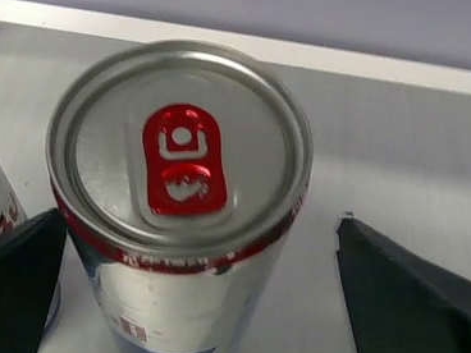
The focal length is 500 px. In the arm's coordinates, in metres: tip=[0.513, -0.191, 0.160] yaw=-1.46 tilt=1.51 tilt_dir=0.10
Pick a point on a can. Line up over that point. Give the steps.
Can: at (179, 147)
Spot straight below the gripper: (186, 313)
Gap right in the picture ≈ -0.008 m
Gap up in the picture ≈ -0.013 m, ignoring height (the point only appears above the landing spot because of the viewpoint)
Picture right, in the arm's axes = (cos(yaw), sin(yaw)) = (cos(-1.46), sin(-1.46)) = (0.111, -0.994)
Picture up, in the arm's axes = (-sin(yaw), cos(yaw)) = (0.994, 0.111)
Move = gap right · picture right + gap up · picture up = -0.008 · (0.111, -0.994) + (-0.013) · (0.994, 0.111) = (-0.014, 0.007) m
Target = tip + move = (0.513, -0.191) + (-0.014, 0.007) = (0.499, -0.184) m
Length of the move = √((-0.014)² + 0.007²) = 0.016 m
Lined up to begin with (within 0.02 m)? 0.016 < 0.02, so yes
